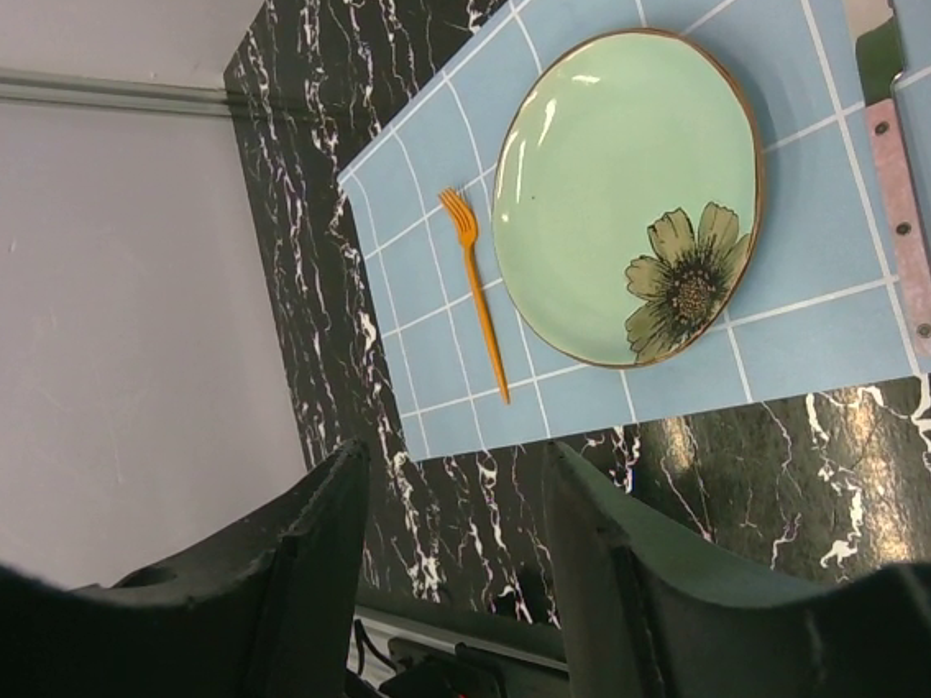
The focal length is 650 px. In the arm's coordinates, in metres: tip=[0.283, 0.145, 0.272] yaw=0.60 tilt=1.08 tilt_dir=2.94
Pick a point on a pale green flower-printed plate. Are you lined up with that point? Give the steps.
Pale green flower-printed plate: at (628, 211)
Spot straight below the gripper: (887, 351)
Error right in the picture ≈ -0.145 m
Error up in the picture ≈ 0.073 m
Picture right, in the arm's axes = (cos(yaw), sin(yaw)) = (cos(0.60), sin(0.60)) = (0.825, 0.565)
Picture up, in the arm's axes = (-sin(yaw), cos(yaw)) = (-0.565, 0.825)
Move = error right · picture right + error up · picture up = -0.145 · (0.825, 0.565) + 0.073 · (-0.565, 0.825) = (-0.161, -0.022) m
New position = tip + move = (0.283, 0.145) + (-0.161, -0.022) = (0.122, 0.123) m
Distance to move = √((-0.161)² + (-0.022)²) = 0.162 m
Lined up (within 0.02 m)? 0.162 ≥ 0.02, so no
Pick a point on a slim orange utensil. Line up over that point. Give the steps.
Slim orange utensil: at (460, 211)
Spot straight below the gripper: (887, 351)
Error right in the picture ≈ -0.311 m
Error up in the picture ≈ 0.082 m
Picture right, in the arm's axes = (cos(yaw), sin(yaw)) = (cos(0.60), sin(0.60)) = (0.825, 0.565)
Picture up, in the arm's axes = (-sin(yaw), cos(yaw)) = (-0.565, 0.825)
Move = error right · picture right + error up · picture up = -0.311 · (0.825, 0.565) + 0.082 · (-0.565, 0.825) = (-0.303, -0.108) m
New position = tip + move = (0.283, 0.145) + (-0.303, -0.108) = (-0.020, 0.037) m
Distance to move = √((-0.303)² + (-0.108)²) = 0.322 m
Already lined up (within 0.02 m)? 0.322 ≥ 0.02, so no
